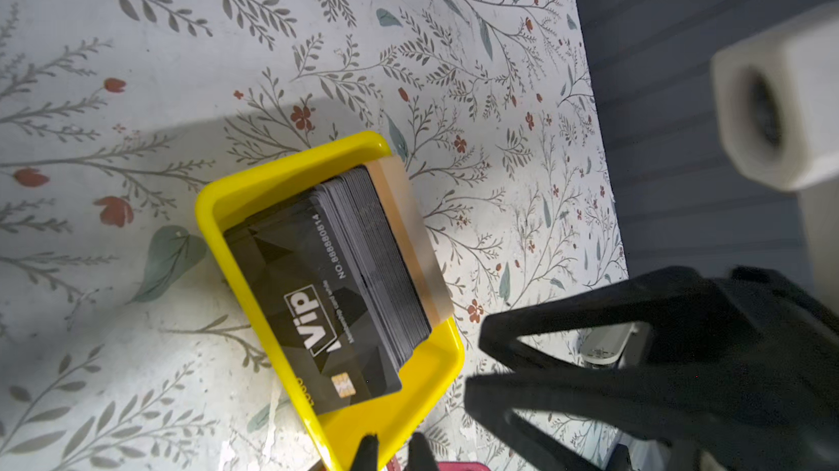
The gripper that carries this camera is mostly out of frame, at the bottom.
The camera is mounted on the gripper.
Q: How far do the fingertips need to slide left or right to match up with the yellow tray @ (231, 202)? [meters] Return JSON. Use signs: + is right.
A: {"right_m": -0.058}
Q: Robot, how far up or down in your own frame do you need to shift to line up with the yellow tray @ (231, 202)? [meters] Return JSON. Positive means up.
A: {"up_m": 0.049}
Q: Going 0.03 metres along the direction the fingers point: short of the yellow tray @ (231, 202) still? Return JSON.
A: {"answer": true}
